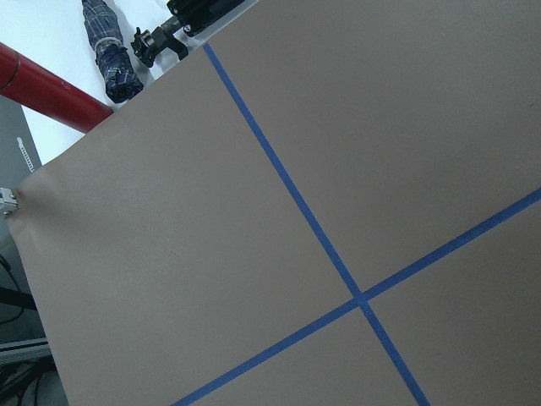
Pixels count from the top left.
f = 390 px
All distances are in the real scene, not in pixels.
The point at x=517, y=216 from the point at x=239, y=249, distance? A rough figure will do. Say it as you would aloud.
Answer: Thirty centimetres.
Is it the point at x=239, y=249 or the point at x=513, y=241 that's farther from the camera?
Answer: The point at x=239, y=249.
Looking at this photo, what's the depth of the point at x=303, y=249? A rough figure will do. Say it as you would aloud.
Answer: Forty-five centimetres.
Quick one: depth of the point at x=517, y=216? A rough figure will do. Say it as you would aloud.
Answer: Thirty-nine centimetres.
Let me know the depth of the point at x=481, y=219. A rough figure will do. Say it as you would aloud.
Answer: Forty centimetres.
How far is the point at x=303, y=249 from the point at x=513, y=241? A rough figure will do. Say it as you would aloud.
Answer: Twenty-one centimetres.
